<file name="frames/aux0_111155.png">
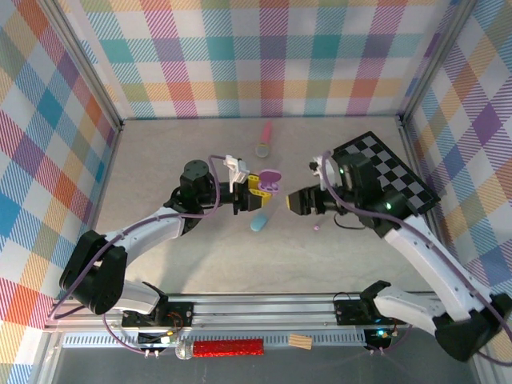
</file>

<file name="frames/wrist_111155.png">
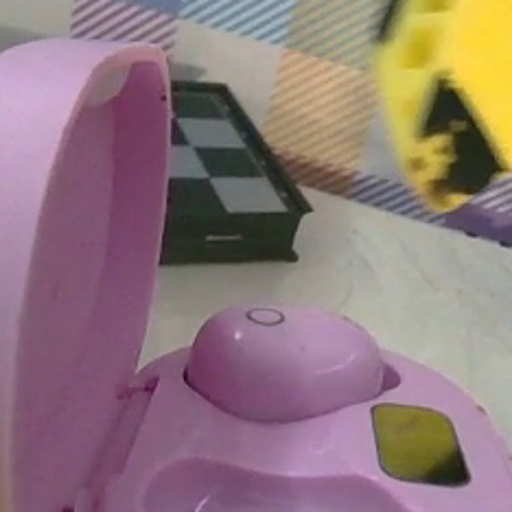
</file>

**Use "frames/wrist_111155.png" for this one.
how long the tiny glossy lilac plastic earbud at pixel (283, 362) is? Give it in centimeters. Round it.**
2

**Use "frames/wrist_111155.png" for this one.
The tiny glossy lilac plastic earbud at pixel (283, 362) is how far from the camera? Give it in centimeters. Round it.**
8

